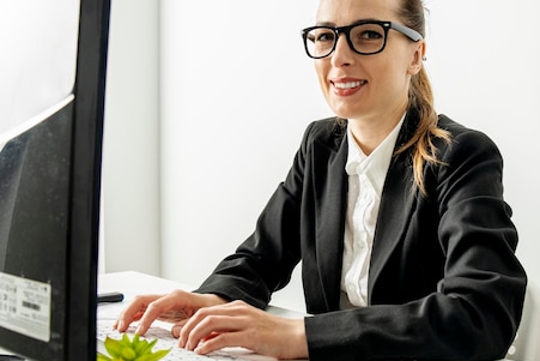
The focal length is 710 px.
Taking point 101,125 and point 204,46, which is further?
point 204,46

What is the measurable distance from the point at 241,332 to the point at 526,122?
3.44ft

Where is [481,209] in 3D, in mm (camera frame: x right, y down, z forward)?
(352, 48, 1186)

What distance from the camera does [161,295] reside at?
1.11 metres

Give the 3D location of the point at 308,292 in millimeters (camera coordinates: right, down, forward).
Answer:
(82, 238, 1514)

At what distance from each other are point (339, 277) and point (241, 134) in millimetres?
1085

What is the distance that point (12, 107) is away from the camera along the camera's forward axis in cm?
62

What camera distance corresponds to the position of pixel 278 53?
229cm

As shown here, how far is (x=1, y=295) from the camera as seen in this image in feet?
1.99

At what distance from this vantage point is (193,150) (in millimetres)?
2675

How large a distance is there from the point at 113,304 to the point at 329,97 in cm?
62

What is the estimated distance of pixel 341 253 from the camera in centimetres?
144

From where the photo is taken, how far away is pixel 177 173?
2.76 m

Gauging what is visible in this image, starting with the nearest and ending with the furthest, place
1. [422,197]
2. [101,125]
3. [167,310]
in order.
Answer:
1. [101,125]
2. [167,310]
3. [422,197]

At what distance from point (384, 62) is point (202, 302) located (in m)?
0.63

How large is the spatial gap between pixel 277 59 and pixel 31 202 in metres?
1.78

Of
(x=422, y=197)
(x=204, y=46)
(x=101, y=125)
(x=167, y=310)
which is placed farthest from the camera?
(x=204, y=46)

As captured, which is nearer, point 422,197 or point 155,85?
point 422,197

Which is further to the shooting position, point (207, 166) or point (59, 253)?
point (207, 166)

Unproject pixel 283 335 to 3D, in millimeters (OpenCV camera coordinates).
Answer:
(18, 209, 960)

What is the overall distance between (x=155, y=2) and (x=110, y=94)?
42cm

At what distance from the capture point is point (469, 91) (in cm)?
181

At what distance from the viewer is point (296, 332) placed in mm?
965
